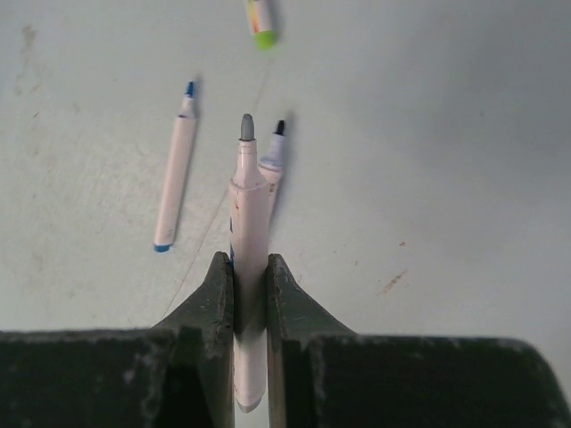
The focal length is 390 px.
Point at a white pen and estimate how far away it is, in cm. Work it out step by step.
Position in the image: (183, 133)
Opposite edges: (161, 251), (193, 82)
Size in the image = √((193 − 161)² + (251 − 82)²) = 172 px
Physical size ≈ 11.0 cm
Depth = focal length × physical size / size in the image = 390 × 11.0 / 172 = 24.9 cm
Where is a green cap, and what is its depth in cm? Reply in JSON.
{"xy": [265, 37], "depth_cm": 19.8}
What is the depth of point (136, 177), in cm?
25.9
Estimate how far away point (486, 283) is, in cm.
20.5
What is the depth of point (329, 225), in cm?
22.4
